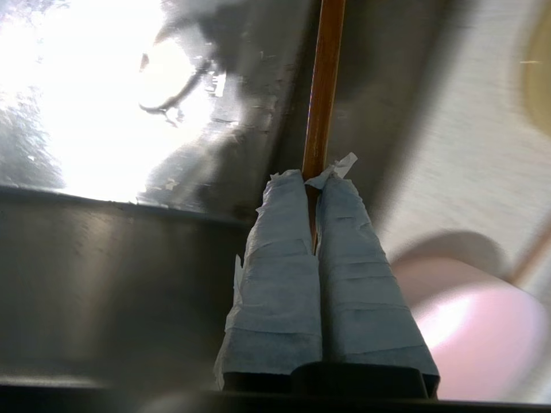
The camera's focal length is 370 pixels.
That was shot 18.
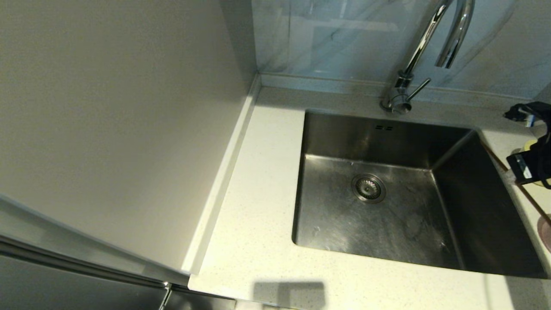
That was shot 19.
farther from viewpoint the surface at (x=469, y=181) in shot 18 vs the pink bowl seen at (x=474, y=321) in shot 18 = pink bowl seen at (x=474, y=321) in shot 18
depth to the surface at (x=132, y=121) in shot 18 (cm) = 36.5
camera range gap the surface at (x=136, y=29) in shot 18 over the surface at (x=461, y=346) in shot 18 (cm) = 6.0
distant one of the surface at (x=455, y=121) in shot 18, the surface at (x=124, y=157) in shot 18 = surface at (x=124, y=157) in shot 18
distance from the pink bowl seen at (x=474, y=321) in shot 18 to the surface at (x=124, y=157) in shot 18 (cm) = 34.3
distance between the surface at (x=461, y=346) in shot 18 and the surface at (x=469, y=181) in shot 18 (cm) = 13.0
